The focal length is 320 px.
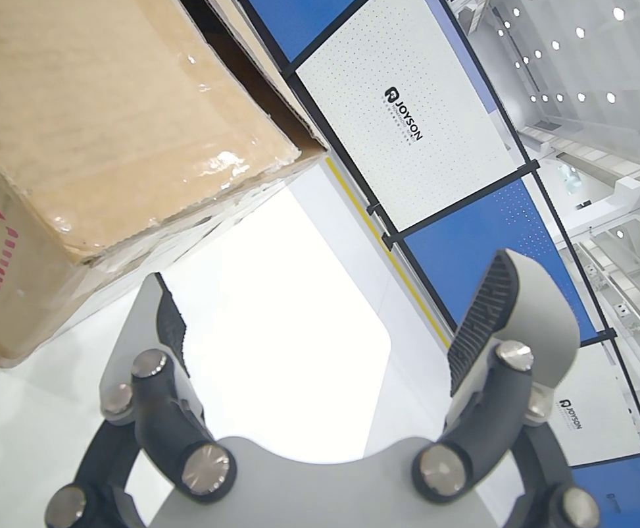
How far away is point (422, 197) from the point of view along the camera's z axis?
238.8 centimetres

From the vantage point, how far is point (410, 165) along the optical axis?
2.308 m

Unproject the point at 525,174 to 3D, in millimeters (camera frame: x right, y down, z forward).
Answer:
(1397, -586, 2047)

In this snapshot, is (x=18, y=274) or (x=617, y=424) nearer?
(x=18, y=274)

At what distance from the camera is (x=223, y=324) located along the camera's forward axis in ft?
1.061

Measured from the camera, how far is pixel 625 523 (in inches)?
117.95

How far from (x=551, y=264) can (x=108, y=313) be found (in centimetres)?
274.8

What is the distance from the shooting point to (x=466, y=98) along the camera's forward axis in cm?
196.5

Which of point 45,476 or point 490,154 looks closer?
point 45,476

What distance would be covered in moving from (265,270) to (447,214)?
7.415 ft

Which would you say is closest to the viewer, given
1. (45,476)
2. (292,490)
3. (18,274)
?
(292,490)

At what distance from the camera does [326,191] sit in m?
2.037

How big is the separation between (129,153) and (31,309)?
0.079 metres

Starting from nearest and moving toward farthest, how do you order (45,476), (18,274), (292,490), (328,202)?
(292,490) < (18,274) < (45,476) < (328,202)

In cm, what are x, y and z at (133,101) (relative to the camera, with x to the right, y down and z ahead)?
(-8.6, -7.3, 14.0)

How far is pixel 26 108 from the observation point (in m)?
0.109

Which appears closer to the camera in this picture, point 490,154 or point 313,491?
point 313,491

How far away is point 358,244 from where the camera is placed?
6.770 ft

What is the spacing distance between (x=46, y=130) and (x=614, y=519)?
5.065m

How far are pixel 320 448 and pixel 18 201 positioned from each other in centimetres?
34.9

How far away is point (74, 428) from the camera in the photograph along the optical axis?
0.212m

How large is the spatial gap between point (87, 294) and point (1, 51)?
0.105m

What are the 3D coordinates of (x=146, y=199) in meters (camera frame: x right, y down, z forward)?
(-0.069, -0.024, 0.126)
